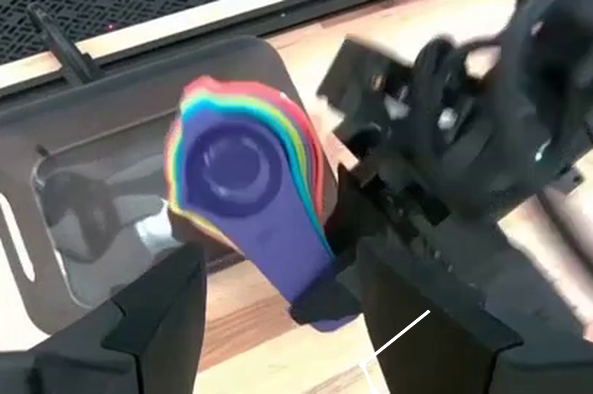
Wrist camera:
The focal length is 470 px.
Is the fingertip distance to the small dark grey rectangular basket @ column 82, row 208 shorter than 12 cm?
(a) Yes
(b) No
b
